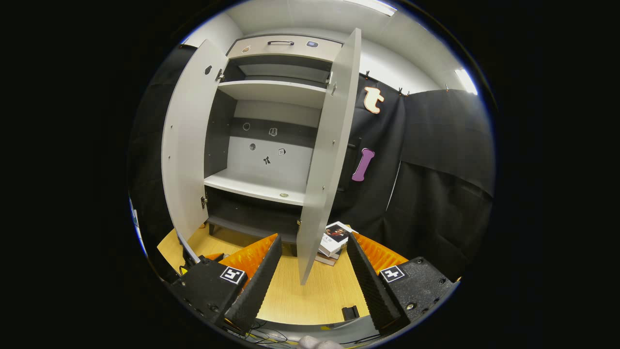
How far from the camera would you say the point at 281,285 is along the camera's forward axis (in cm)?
43.7

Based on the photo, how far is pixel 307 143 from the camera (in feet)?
2.349

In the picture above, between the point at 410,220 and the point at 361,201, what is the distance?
474 millimetres

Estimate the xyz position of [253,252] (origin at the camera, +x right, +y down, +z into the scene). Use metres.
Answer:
(-0.050, 0.066, 0.109)

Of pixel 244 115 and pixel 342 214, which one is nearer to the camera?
pixel 244 115

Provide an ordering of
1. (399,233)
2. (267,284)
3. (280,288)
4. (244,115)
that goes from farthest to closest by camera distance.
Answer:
(399,233) > (244,115) > (280,288) > (267,284)

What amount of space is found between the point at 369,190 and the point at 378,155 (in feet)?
1.082

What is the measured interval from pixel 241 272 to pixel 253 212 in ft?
2.369

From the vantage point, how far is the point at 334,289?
447mm

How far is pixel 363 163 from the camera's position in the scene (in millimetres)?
1053

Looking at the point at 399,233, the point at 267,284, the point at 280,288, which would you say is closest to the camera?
the point at 267,284

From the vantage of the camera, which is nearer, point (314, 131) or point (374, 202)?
point (314, 131)

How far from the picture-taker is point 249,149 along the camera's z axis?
0.711m

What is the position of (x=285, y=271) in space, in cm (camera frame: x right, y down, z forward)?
(-10.8, 42.4, 52.6)

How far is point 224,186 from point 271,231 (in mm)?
303

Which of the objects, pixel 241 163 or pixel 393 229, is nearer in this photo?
pixel 241 163

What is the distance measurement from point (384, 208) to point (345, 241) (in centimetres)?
74.6

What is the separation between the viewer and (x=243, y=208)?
748 mm

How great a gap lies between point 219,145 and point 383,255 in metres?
0.780

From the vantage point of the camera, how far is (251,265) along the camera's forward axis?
0.293 ft

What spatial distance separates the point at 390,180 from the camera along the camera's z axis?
1.107 meters

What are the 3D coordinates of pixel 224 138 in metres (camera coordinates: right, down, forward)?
(-0.449, -0.280, 0.627)

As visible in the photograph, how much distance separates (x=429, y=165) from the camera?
761 mm
